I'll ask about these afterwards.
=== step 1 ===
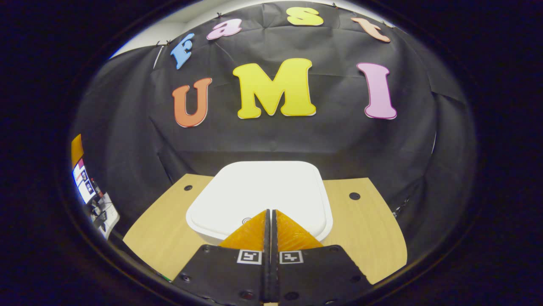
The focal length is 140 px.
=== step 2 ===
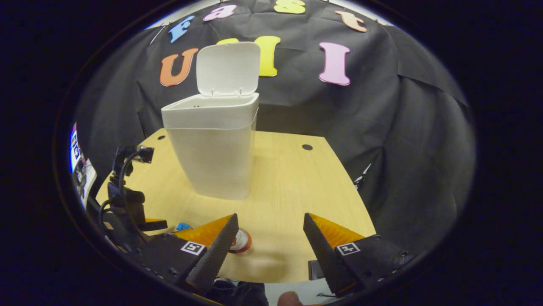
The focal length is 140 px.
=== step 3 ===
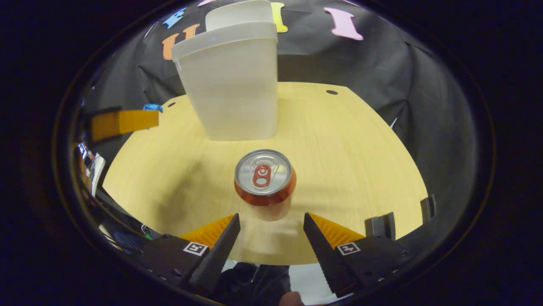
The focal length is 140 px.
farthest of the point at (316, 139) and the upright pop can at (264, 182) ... the point at (316, 139)
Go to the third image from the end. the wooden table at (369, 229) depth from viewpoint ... 12.8 in
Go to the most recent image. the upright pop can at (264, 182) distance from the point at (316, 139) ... 9.1 in
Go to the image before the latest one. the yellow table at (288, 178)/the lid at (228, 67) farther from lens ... the yellow table
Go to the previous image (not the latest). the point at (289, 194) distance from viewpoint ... 16.1 in
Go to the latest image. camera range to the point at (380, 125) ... 13.0 in
